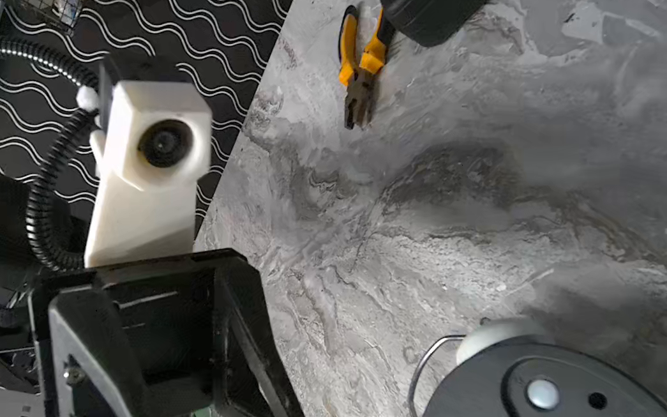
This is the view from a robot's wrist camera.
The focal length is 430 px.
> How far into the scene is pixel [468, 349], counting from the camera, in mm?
The depth is 254 mm.
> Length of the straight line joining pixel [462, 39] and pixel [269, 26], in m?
About 0.454 m apart.
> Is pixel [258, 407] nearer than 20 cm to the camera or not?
Yes.
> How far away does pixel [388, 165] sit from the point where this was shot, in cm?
Looks like 42.4 cm.
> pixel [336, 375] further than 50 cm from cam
No.
